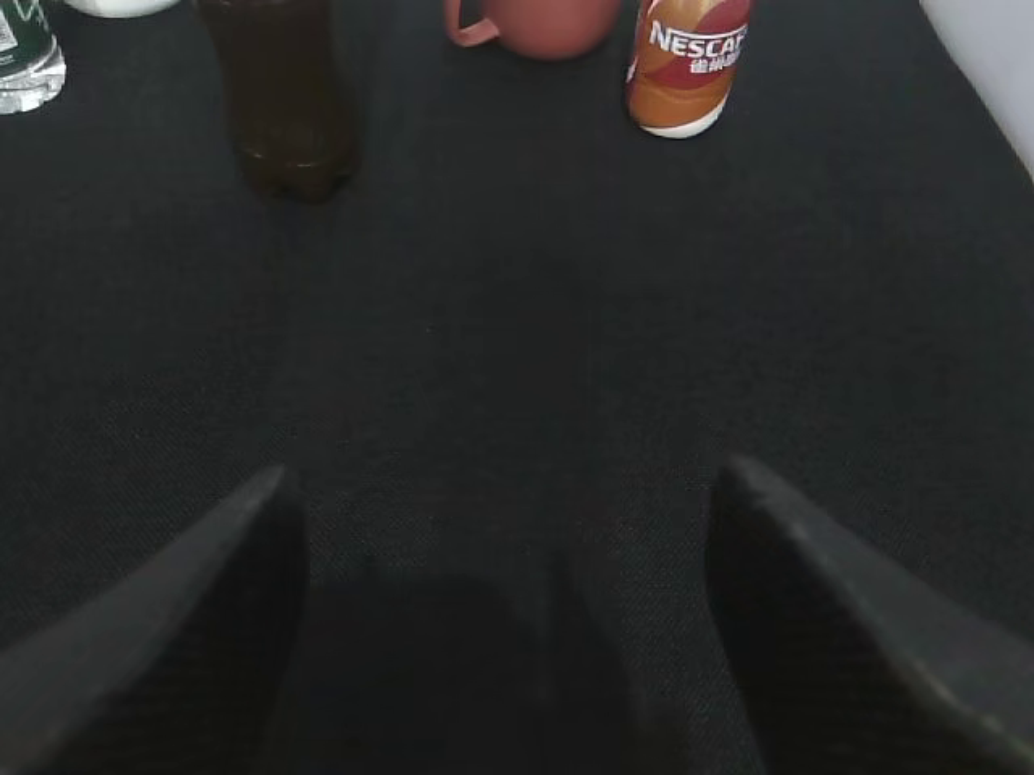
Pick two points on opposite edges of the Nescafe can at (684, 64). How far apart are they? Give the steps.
Actual size: about 4.9 cm
Endpoints: (632, 55), (736, 74)
Size in the image = sqrt((736 - 632)^2 + (74 - 55)^2) = 106 px
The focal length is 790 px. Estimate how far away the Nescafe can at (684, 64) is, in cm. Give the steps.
Distance = focal length * actual size / size in the image = 790 * 4.9 / 106 = 36.5 cm
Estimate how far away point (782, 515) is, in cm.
9.7
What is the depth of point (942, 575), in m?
0.262
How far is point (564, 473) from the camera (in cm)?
27.6
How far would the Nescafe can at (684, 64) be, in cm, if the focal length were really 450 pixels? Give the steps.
Distance = focal length * actual size / size in the image = 450 * 4.9 / 106 = 20.8 cm
